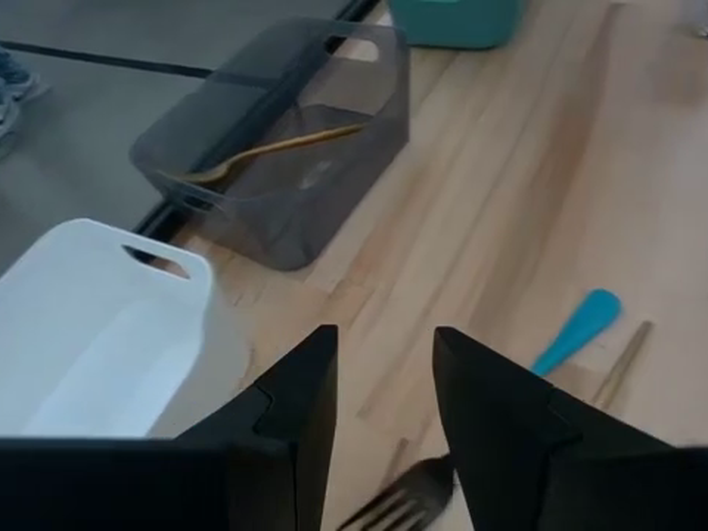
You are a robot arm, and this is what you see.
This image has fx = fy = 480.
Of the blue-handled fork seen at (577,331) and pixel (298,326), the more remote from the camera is pixel (298,326).
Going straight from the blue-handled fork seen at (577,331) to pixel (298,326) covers 7 in.
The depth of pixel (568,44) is 17 in.
